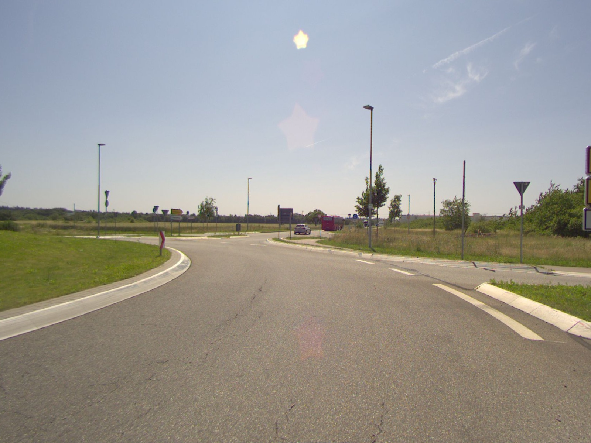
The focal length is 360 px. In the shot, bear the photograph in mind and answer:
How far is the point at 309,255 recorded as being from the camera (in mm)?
14783

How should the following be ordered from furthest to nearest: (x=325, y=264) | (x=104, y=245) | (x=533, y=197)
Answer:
(x=533, y=197) > (x=104, y=245) > (x=325, y=264)

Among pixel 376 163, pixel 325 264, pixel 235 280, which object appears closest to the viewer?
pixel 235 280

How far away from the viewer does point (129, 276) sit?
7618mm

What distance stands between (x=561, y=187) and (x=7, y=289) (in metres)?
64.2

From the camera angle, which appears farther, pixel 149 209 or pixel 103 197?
pixel 149 209

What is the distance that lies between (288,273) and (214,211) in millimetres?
45816

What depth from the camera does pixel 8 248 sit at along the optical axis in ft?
30.1

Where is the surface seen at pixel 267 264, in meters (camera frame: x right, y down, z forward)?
(-0.85, 1.30, 11.44)

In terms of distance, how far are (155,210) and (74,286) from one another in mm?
33459

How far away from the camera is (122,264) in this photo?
28.6 feet

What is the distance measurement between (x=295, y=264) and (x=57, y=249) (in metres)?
6.58

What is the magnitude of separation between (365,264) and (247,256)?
4.48 meters

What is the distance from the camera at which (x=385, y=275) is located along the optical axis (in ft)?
32.1

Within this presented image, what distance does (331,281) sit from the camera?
336 inches

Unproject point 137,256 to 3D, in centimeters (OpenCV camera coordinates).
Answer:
(-441, 95, 1052)

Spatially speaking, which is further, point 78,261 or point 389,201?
point 389,201

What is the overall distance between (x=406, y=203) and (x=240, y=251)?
3315 centimetres

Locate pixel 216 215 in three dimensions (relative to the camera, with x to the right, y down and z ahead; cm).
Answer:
(-1154, -91, 5437)

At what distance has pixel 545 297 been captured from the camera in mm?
6183

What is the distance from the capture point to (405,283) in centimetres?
845

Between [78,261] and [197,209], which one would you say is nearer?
[78,261]

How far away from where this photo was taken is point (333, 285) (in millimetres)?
8014
